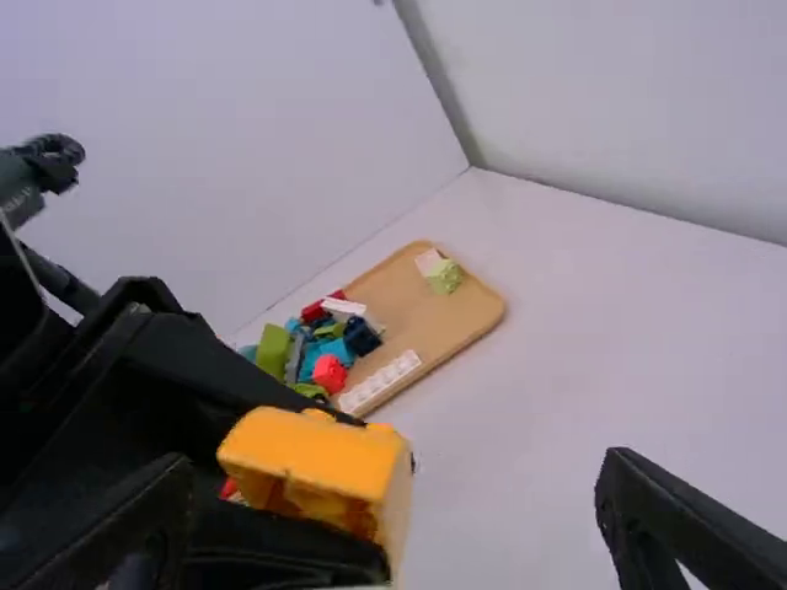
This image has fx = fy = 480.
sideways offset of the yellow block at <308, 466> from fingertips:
1.6 cm left
